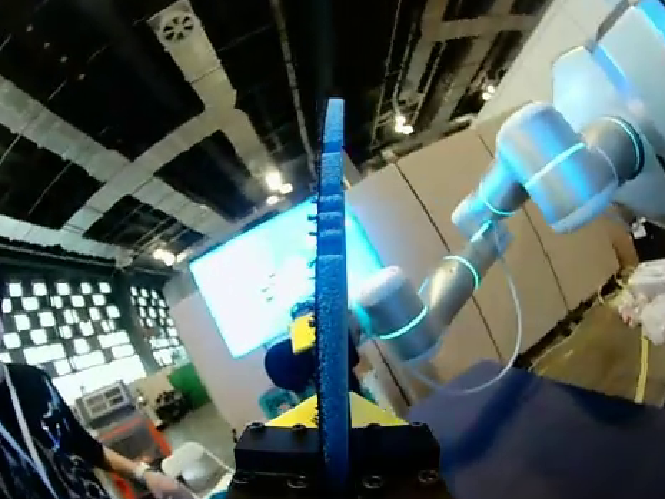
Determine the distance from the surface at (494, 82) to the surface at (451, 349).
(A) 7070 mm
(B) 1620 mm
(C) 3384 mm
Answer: (A)
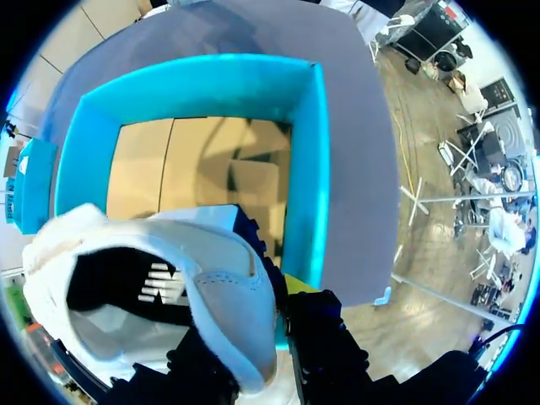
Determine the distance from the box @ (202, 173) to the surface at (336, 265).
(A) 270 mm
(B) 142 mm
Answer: (A)
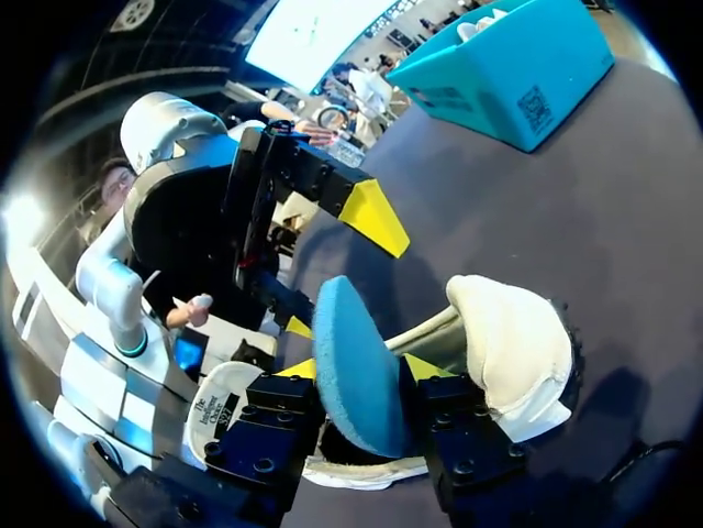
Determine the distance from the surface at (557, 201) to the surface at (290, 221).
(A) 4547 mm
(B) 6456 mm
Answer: (A)
